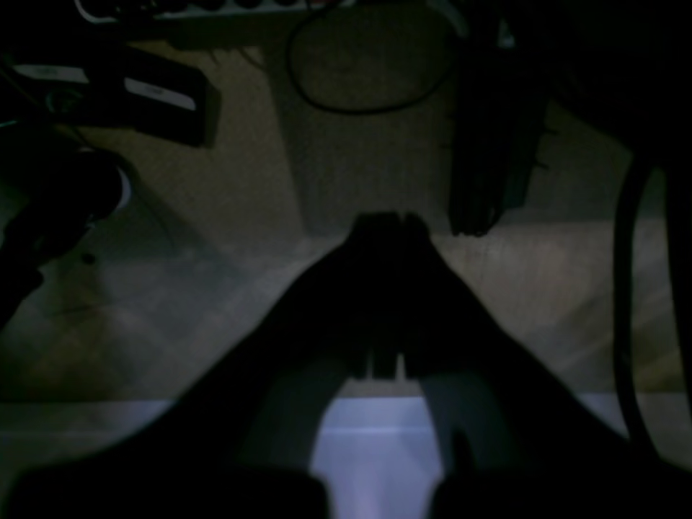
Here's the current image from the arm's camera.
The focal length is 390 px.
what depth is the dark post @ x=487, y=143 at
I need it in meters. A rough figure will do.
0.58 m

what depth is the spot at x=104, y=332 at
I need it in meters. A rough figure will do.
1.08 m

what depth is the spot at x=140, y=299 at
I need it in meters. A rough figure will do.
0.97 m

what depth is the spot at x=177, y=145 at
I need it in meters. A rough figure will do.
0.68 m

what depth is the spot at x=116, y=224 at
I need it in meters. A rough figure will do.
0.81 m

what depth is the spot at x=6, y=55 at
I need it in meters. A rough figure will do.
0.58 m

Check whether the distance from the camera to the spot at x=437, y=225 is below 0.9 m. Yes or no?
Yes

At what distance from the camera does the spot at x=173, y=371 appear, in meters? A rough figure will do.
1.18 m

